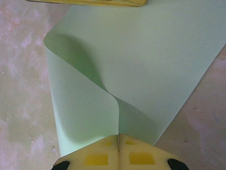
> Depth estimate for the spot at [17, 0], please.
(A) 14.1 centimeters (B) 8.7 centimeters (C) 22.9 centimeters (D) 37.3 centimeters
(A) 14.1 centimeters
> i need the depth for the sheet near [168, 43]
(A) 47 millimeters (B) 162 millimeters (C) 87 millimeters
(C) 87 millimeters
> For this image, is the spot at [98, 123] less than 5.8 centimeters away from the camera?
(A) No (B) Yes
(A) No
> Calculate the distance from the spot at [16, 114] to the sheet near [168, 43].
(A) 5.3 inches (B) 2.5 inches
(A) 5.3 inches
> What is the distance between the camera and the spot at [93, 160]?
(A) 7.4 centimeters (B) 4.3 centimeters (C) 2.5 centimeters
(A) 7.4 centimeters
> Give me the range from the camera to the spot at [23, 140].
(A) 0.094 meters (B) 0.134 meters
(B) 0.134 meters
